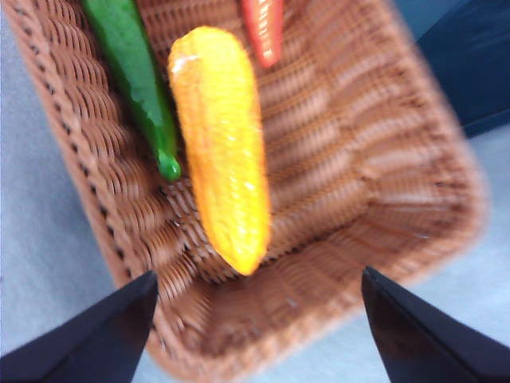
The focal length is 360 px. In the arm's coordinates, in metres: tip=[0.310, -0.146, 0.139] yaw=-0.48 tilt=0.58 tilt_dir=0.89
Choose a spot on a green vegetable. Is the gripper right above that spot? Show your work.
Green vegetable: at (114, 19)
Going straight down, the gripper lands at: (246, 275)
Error right in the picture ~ -0.078 m
Error up in the picture ~ 0.148 m
Picture right, in the arm's axes = (cos(yaw), sin(yaw)) = (cos(-0.48), sin(-0.48)) = (0.887, -0.462)
Picture up, in the arm's axes = (-sin(yaw), cos(yaw)) = (0.462, 0.887)
Move = error right * picture right + error up * picture up = -0.078 * (0.887, -0.462) + 0.148 * (0.462, 0.887) = (-0.001, 0.167) m
New position = tip + move = (0.310, -0.146) + (-0.001, 0.167) = (0.309, 0.021) m
Distance to move = sqrt((-0.001)**2 + 0.167**2) = 0.167 m
Lined up (within 0.02 m)? 0.167 >= 0.02, so no
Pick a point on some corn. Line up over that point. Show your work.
Corn: at (213, 85)
Going straight down, the gripper lands at: (246, 275)
Error right in the picture ~ -0.019 m
Error up in the picture ~ 0.099 m
Picture right, in the arm's axes = (cos(yaw), sin(yaw)) = (cos(-0.48), sin(-0.48)) = (0.887, -0.462)
Picture up, in the arm's axes = (-sin(yaw), cos(yaw)) = (0.462, 0.887)
Move = error right * picture right + error up * picture up = -0.019 * (0.887, -0.462) + 0.099 * (0.462, 0.887) = (0.029, 0.097) m
New position = tip + move = (0.310, -0.146) + (0.029, 0.097) = (0.339, -0.049) m
Distance to move = sqrt(0.029**2 + 0.097**2) = 0.101 m
Lined up already (within 0.02 m)? 0.101 >= 0.02, so no
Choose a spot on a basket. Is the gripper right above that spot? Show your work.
Basket: at (374, 179)
Going straight down, the gripper lands at: (246, 275)
Error right in the picture ~ 0.089 m
Error up in the picture ~ 0.061 m
Picture right, in the arm's axes = (cos(yaw), sin(yaw)) = (cos(-0.48), sin(-0.48)) = (0.887, -0.462)
Picture up, in the arm's axes = (-sin(yaw), cos(yaw)) = (0.462, 0.887)
Move = error right * picture right + error up * picture up = 0.089 * (0.887, -0.462) + 0.061 * (0.462, 0.887) = (0.107, 0.013) m
New position = tip + move = (0.310, -0.146) + (0.107, 0.013) = (0.417, -0.133) m
Distance to move = sqrt(0.107**2 + 0.013**2) = 0.108 m
Lined up (within 0.02 m)? 0.108 >= 0.02, so no
